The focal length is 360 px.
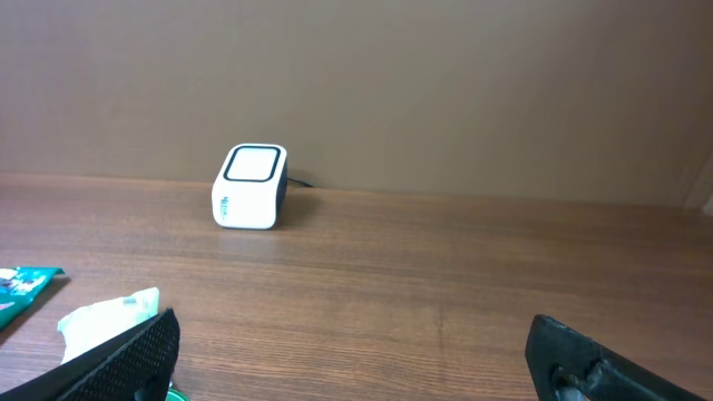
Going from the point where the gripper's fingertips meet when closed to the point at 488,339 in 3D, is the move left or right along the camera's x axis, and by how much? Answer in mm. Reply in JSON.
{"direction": "right", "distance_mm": 126}

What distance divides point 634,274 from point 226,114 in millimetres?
616

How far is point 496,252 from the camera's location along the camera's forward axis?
18.31 inches

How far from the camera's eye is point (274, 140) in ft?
1.998

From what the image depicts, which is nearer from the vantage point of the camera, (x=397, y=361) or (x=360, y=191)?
(x=397, y=361)

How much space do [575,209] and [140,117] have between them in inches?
29.07

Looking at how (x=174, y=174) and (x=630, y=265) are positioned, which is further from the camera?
(x=174, y=174)

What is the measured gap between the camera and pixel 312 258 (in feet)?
1.453

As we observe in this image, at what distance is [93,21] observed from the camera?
54.8 cm

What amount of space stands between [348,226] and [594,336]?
0.309 metres

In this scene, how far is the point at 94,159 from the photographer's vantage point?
0.653m

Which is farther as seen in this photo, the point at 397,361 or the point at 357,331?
the point at 357,331

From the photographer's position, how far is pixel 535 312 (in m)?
0.366

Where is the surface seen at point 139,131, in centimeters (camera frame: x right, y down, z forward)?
(-36.9, -11.6, 62.1)

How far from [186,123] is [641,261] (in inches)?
27.42

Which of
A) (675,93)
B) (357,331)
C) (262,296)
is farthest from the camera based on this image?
(675,93)

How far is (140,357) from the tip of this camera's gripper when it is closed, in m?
0.049

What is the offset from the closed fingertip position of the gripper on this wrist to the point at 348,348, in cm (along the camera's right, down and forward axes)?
(-0.4, 9.8, 22.6)

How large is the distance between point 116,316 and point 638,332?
0.479 metres

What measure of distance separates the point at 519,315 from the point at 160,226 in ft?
1.533

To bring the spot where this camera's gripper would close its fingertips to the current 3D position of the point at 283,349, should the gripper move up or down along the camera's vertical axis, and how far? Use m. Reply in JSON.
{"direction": "down", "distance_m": 0.097}

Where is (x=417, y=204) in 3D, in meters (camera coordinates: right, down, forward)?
(0.104, 0.008, 0.590)

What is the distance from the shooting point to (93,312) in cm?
30.8

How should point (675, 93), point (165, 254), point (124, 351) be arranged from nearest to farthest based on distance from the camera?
point (124, 351)
point (165, 254)
point (675, 93)

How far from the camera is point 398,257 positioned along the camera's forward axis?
0.449m

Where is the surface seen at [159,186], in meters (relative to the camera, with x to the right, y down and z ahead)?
(-0.337, -0.022, 0.628)

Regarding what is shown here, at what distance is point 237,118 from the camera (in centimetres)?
59.7
